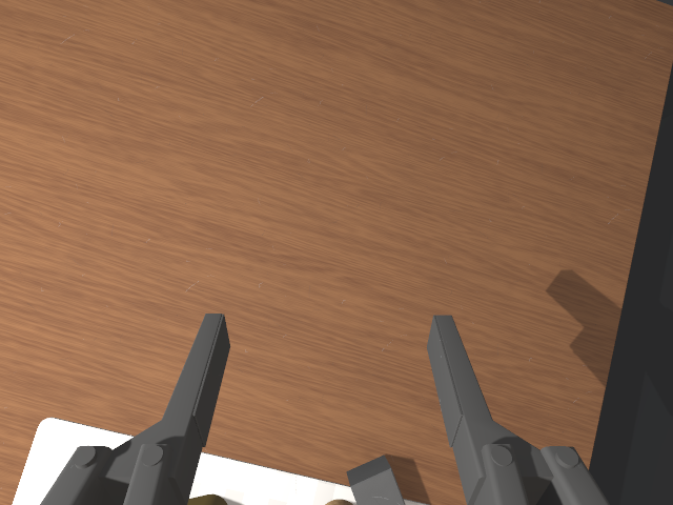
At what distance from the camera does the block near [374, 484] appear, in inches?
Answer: 14.2
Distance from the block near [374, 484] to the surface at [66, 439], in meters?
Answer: 0.274
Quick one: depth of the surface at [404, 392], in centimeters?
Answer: 40.7
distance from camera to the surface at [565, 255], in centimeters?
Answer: 43.8
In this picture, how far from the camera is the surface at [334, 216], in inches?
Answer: 16.6
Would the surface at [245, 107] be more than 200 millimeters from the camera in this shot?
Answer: Yes
